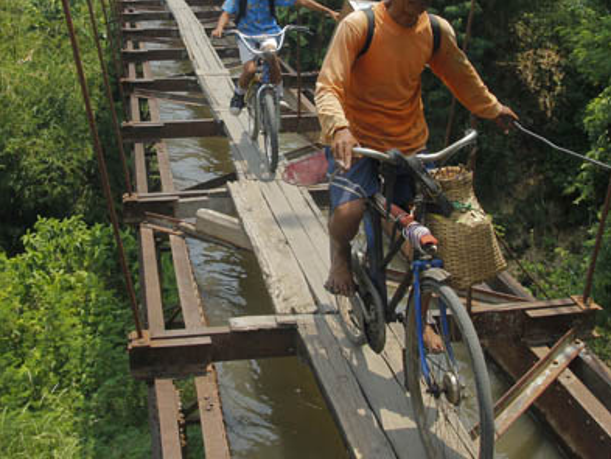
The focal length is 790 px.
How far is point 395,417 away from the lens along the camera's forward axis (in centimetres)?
294

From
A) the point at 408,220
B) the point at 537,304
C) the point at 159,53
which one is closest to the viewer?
the point at 408,220

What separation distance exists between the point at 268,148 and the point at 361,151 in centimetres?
325

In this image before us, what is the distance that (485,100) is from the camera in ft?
9.89

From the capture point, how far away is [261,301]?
21.3 ft

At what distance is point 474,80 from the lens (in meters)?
3.00

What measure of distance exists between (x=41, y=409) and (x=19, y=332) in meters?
0.95

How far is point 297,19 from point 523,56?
16.3 ft

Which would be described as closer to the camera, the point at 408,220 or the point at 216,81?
the point at 408,220

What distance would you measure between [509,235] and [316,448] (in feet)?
24.8

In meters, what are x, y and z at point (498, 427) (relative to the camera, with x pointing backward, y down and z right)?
(-2.82, 0.69, 0.68)

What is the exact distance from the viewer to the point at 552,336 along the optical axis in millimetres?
3472

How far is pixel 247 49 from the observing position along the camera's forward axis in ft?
18.7

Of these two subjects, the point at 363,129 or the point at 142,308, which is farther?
the point at 142,308

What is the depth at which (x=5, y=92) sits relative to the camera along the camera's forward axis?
1050 centimetres

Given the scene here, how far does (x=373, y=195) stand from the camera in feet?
9.48

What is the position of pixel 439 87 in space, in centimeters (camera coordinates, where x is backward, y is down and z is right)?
(-1201, -217, 206)

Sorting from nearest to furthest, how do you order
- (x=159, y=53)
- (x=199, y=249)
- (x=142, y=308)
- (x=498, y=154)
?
(x=142, y=308)
(x=199, y=249)
(x=159, y=53)
(x=498, y=154)

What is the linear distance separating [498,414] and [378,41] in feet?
4.68

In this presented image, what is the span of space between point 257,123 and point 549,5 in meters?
7.73

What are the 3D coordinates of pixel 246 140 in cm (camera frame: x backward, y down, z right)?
(-624, -70, -46)

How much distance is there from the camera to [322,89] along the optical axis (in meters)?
2.69

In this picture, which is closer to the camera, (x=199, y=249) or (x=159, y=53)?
(x=199, y=249)
